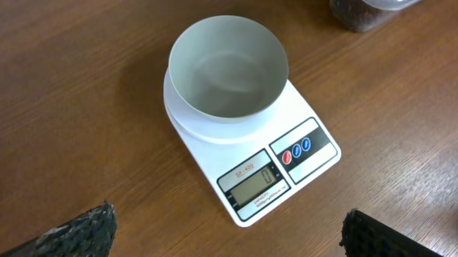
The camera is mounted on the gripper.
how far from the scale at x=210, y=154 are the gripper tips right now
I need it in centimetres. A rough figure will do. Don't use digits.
nineteen centimetres
